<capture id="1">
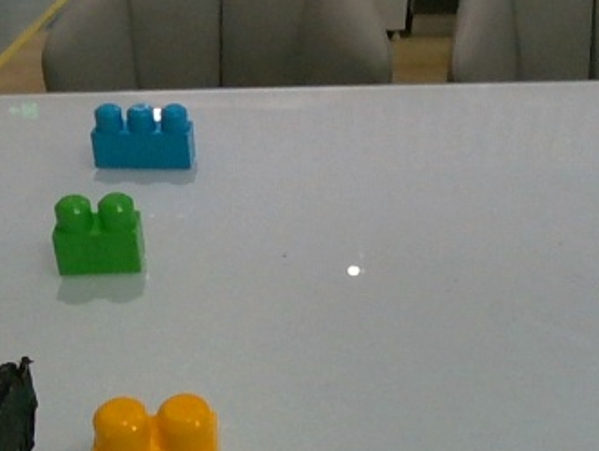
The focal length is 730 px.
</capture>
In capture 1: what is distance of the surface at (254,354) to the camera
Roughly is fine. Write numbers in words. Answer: forty-eight centimetres
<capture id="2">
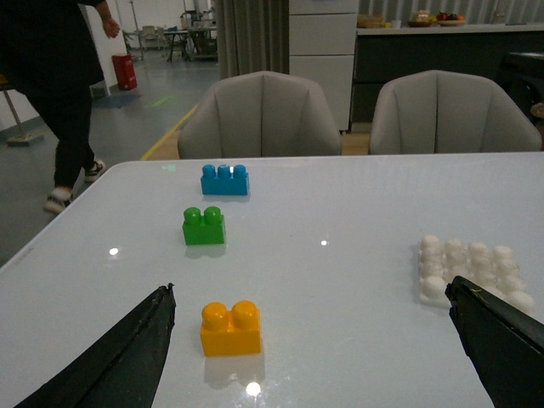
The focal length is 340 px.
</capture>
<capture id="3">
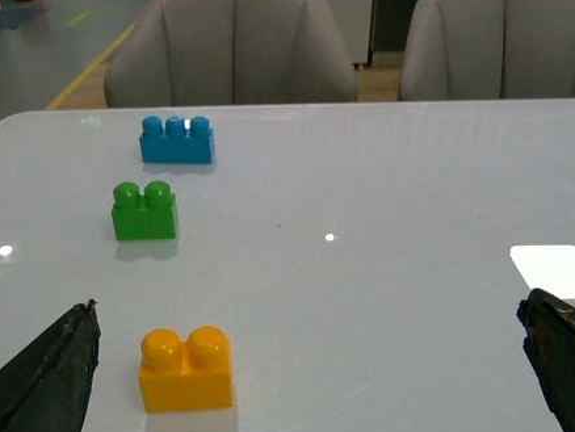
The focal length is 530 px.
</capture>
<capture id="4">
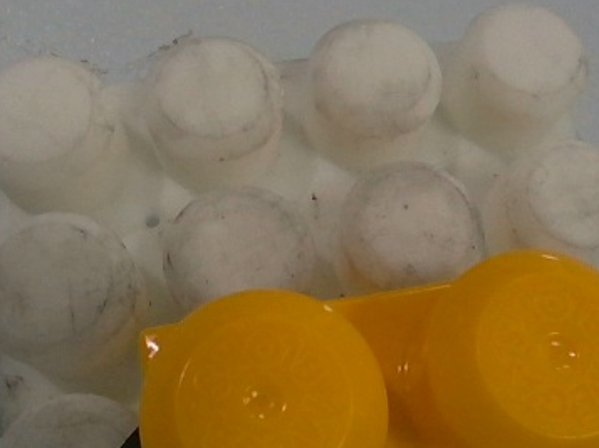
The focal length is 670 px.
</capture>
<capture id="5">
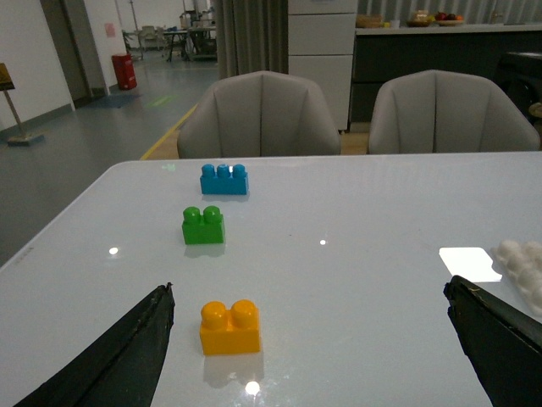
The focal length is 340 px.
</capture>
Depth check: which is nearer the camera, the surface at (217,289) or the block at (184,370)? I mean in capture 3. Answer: the block at (184,370)
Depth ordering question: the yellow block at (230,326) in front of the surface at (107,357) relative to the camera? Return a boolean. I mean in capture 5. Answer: false
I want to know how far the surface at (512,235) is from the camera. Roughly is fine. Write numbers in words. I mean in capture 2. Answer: fifty-six centimetres
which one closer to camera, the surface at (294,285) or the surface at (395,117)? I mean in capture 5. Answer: the surface at (294,285)
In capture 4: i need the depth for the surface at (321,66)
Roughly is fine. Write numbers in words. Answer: twelve centimetres
